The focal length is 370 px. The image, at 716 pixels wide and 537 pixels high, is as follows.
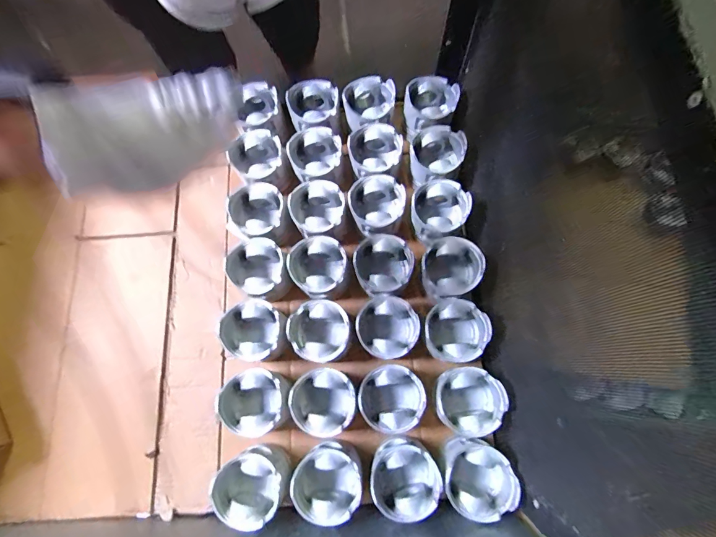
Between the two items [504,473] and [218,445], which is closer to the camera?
[504,473]

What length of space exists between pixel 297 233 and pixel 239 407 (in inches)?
11.77

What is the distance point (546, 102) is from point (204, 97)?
1.215 feet

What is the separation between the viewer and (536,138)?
0.465 m

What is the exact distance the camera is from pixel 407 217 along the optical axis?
65.3cm

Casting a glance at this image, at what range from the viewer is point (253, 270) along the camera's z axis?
2.046 feet

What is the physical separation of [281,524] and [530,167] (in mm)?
583

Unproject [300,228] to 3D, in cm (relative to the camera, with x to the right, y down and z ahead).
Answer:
(-9.6, -6.7, 61.7)

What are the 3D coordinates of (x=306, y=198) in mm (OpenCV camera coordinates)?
(-91, -121, 644)

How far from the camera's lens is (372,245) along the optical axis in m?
0.602

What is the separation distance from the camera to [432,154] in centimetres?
66.1

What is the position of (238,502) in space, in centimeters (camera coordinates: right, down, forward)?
(-16.5, 32.4, 51.1)

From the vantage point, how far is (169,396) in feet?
1.985

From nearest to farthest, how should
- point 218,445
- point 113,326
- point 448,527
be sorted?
point 448,527 → point 218,445 → point 113,326

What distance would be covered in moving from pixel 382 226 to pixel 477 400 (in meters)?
0.306

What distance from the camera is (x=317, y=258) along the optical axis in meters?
0.614

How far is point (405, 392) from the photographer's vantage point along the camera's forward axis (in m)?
0.569

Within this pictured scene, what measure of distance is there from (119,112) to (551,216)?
1.521 ft

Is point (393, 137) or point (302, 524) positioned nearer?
point (302, 524)

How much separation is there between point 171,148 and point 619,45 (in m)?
0.354

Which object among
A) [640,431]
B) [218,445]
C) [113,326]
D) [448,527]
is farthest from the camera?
[113,326]

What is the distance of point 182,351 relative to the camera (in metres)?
0.623

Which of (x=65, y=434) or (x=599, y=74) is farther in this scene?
(x=65, y=434)
